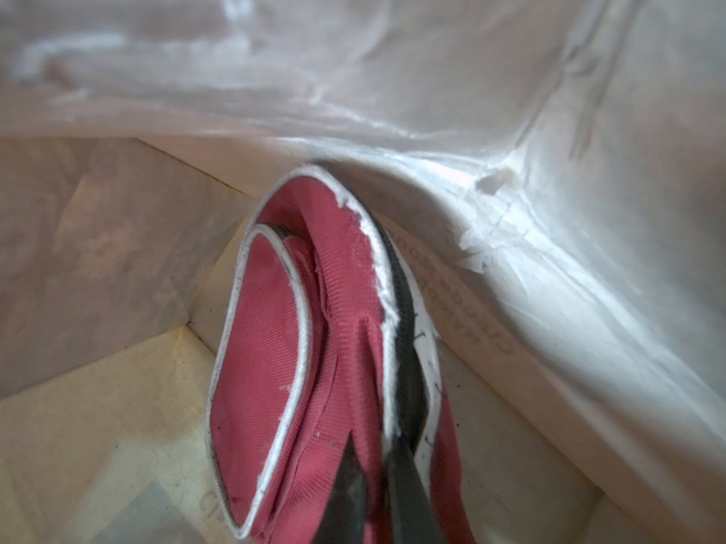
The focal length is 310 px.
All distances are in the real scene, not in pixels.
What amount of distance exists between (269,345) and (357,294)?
7.0 cm

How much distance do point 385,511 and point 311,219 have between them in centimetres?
8.9

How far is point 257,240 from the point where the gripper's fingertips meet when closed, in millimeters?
103

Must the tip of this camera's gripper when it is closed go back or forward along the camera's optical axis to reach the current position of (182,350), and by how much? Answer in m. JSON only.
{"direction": "forward", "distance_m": 0.174}

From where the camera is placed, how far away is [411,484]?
2.75 inches

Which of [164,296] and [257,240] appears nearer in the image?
[257,240]

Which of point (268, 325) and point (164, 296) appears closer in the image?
point (268, 325)

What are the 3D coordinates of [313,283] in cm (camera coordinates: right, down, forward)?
(-2.0, 0.4, 12.3)

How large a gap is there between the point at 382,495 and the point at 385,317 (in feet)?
0.134

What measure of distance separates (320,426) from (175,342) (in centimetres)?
21.7

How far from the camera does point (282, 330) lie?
0.138 metres

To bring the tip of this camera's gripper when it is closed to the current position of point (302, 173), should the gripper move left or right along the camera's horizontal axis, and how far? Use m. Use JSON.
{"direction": "left", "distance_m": 0.027}

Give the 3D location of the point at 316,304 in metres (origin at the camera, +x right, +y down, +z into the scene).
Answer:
(-0.019, 0.012, 0.123)

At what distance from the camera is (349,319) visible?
0.097 m

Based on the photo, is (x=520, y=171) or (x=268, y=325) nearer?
(x=520, y=171)

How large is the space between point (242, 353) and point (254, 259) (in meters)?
0.047

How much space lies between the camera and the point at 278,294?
0.143 metres

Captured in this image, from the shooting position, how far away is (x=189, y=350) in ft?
0.883

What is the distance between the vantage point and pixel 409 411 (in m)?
0.085

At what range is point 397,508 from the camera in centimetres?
6.5

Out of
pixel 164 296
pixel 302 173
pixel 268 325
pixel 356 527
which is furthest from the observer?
pixel 164 296

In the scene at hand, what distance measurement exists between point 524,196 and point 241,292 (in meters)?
0.142

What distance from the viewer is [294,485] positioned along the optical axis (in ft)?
0.378

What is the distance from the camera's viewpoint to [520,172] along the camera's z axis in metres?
0.075

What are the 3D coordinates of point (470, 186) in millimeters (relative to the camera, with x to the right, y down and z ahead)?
(31, -23, 87)

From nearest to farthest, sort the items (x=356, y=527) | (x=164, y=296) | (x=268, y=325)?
(x=356, y=527) → (x=268, y=325) → (x=164, y=296)

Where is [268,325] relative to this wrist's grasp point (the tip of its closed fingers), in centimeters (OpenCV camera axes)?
(-4.9, -2.6, 5.3)
